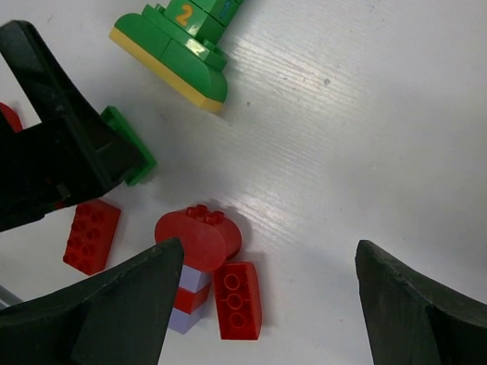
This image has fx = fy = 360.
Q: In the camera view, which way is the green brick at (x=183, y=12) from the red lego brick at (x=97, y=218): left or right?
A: Right.
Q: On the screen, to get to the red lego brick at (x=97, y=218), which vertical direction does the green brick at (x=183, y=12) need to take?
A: Down.
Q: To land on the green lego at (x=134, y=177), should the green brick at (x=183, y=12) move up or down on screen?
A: Down.
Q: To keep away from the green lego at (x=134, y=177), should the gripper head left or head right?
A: Right.
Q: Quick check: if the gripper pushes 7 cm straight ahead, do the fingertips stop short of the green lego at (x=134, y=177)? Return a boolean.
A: True
